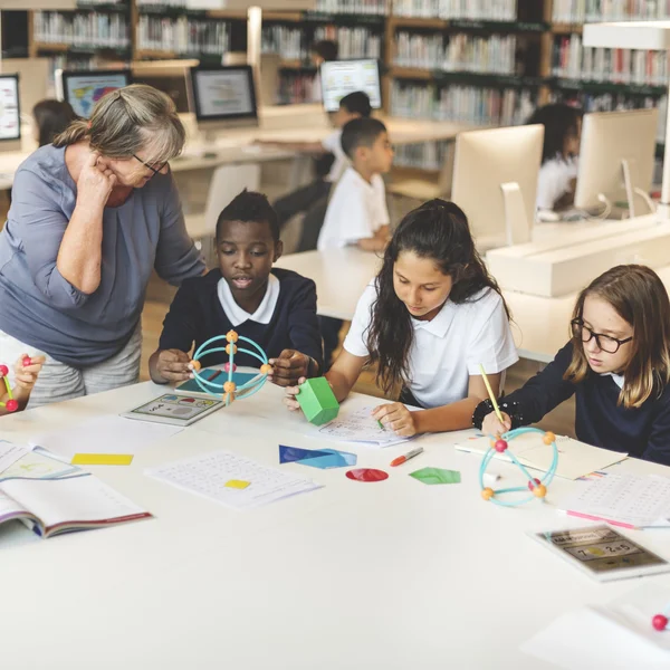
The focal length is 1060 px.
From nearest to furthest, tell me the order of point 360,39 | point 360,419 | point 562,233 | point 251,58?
point 360,419, point 562,233, point 251,58, point 360,39

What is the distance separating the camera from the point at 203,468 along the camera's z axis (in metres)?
1.89

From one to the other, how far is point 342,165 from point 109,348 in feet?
12.2

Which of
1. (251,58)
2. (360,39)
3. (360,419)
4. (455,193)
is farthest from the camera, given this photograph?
(360,39)

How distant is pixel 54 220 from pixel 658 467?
1.35m

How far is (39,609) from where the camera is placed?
1403 mm

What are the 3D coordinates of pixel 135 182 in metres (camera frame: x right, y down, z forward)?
(-0.44, -0.33, 2.31)

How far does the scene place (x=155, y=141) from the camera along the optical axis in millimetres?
2254

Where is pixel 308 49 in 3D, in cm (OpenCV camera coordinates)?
(-22, -237, 877)

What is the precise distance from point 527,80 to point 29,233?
5906 millimetres

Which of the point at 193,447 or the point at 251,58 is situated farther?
the point at 251,58

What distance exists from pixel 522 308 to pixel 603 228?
34.3 inches

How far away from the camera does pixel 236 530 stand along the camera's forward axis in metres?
1.64

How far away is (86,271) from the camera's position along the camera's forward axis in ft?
7.52

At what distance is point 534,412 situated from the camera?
2.26 m

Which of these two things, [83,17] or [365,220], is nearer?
[365,220]

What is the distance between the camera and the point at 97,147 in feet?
7.47

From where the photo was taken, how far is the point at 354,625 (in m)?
1.38

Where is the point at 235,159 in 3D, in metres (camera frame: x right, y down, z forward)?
(-0.55, -0.96, 5.79)

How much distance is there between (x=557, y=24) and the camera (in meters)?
7.25

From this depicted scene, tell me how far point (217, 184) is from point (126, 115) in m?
2.52

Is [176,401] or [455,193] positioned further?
[455,193]

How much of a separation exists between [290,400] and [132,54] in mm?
8043
